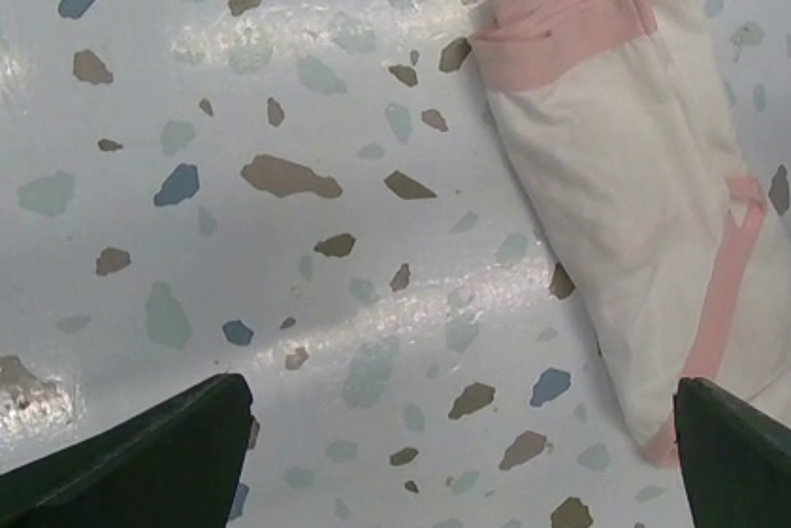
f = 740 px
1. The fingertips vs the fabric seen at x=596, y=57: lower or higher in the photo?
lower
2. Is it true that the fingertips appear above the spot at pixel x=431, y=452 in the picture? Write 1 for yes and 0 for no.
1
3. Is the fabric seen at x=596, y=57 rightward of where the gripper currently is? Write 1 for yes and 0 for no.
1
